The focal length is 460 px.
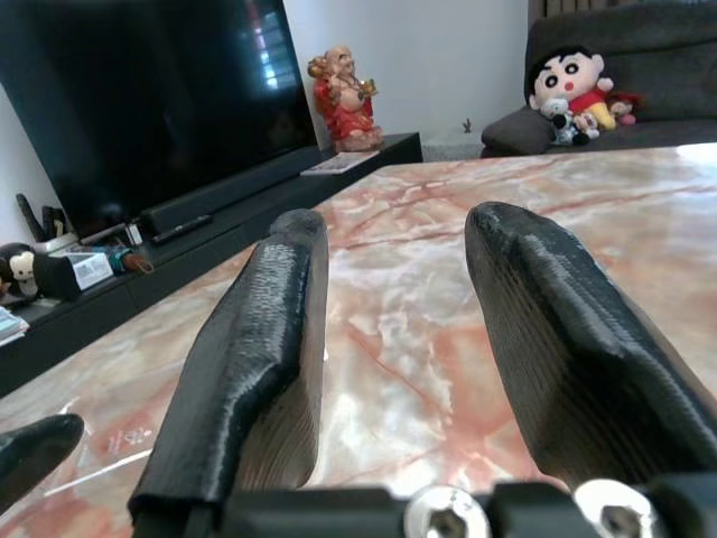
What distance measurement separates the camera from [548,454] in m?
0.069

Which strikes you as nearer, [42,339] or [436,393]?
[436,393]

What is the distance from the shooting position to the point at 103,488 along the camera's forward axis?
0.272 metres

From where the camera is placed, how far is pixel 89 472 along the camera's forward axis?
0.940ft

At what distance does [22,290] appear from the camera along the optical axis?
1115 millimetres

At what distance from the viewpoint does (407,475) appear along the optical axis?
0.761ft

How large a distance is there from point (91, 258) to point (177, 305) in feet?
2.367

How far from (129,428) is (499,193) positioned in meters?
0.493

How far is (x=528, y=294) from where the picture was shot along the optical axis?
2.58 inches

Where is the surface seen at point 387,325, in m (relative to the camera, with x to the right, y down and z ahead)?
(0.027, 0.052, 0.364)

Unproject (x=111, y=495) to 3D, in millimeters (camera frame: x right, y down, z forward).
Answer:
(-141, 137, 264)

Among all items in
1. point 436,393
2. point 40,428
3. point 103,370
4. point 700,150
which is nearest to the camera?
point 40,428

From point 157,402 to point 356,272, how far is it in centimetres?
21.9

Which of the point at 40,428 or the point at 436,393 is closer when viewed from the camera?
the point at 40,428

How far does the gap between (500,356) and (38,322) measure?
44.42 inches

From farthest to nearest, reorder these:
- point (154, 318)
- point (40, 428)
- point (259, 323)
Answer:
point (154, 318)
point (40, 428)
point (259, 323)

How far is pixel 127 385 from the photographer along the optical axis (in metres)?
0.374

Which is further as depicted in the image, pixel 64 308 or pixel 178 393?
pixel 64 308

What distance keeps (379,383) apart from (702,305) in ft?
0.741

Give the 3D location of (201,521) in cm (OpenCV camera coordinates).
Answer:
(-1.8, 3.1, 5.3)

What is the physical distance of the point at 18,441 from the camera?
7.36 inches

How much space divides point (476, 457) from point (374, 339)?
0.440ft

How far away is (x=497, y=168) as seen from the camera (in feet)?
2.290
